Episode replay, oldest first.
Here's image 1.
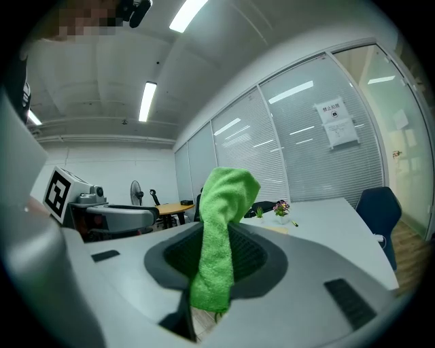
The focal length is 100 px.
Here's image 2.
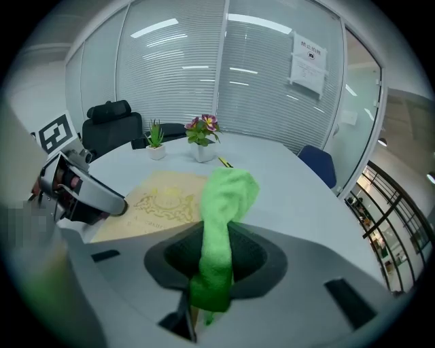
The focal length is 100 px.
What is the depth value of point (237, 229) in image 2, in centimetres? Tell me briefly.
Around 9 cm.
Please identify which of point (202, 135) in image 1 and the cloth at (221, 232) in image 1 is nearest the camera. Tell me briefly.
The cloth at (221, 232) in image 1 is closest.
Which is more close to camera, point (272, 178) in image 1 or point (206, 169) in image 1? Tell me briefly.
Closer: point (272, 178) in image 1
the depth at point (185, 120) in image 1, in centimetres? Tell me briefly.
Depth: 284 cm.
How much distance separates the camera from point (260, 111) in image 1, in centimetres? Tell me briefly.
Maybe 120 cm.
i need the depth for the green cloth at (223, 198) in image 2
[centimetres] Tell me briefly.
It's about 11 cm away.
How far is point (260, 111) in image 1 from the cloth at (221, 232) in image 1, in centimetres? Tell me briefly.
Best guess: 152 cm.
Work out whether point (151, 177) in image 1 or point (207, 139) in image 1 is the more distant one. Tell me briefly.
Point (151, 177) in image 1.
